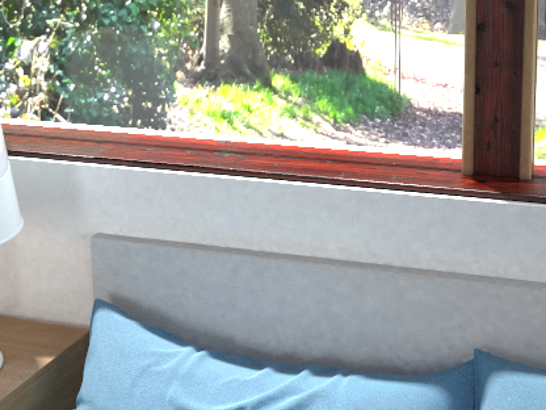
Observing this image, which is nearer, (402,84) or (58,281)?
(402,84)

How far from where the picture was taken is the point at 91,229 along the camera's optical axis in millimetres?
2674

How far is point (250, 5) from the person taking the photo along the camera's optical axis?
252cm

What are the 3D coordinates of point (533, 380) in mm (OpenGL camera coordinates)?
(501, -334, -2217)

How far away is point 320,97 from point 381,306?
1.56 ft

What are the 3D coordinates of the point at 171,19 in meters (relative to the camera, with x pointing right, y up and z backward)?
(-0.23, 0.43, -2.60)

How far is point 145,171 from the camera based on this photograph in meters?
2.58

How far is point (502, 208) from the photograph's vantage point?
230 cm

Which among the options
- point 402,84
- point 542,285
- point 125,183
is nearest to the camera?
point 542,285

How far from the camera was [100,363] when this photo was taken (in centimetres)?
244

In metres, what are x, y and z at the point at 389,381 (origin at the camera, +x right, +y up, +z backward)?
(0.23, -0.35, -2.32)

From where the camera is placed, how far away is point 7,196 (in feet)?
7.85

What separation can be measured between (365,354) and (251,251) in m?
0.33

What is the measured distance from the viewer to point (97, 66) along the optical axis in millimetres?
2707

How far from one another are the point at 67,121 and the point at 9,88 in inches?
6.8

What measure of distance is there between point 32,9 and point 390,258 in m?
1.05

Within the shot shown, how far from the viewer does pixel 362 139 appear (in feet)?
8.26

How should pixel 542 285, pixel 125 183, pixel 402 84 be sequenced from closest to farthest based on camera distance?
pixel 542 285
pixel 402 84
pixel 125 183

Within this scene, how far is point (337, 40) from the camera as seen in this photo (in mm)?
2470

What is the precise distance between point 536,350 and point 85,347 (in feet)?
3.40

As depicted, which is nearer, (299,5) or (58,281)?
(299,5)

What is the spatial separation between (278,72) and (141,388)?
0.74 metres

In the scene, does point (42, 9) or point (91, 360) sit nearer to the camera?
point (91, 360)
